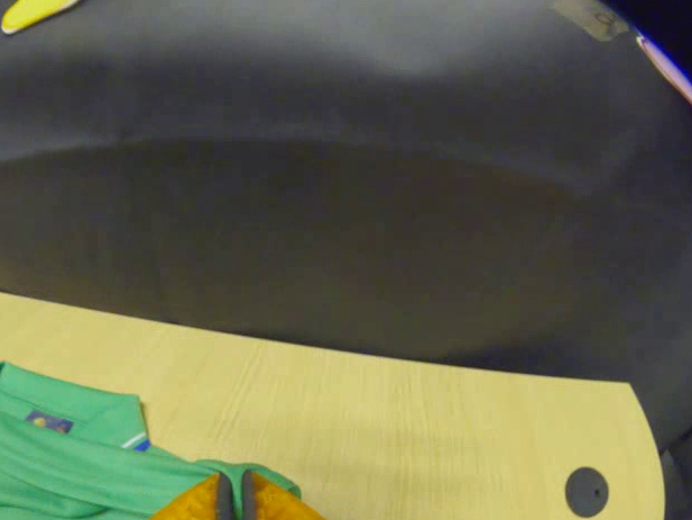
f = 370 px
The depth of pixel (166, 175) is 8.8 in.
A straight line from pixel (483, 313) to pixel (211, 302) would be 8.7 in long.
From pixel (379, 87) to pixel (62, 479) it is 12.3 in.
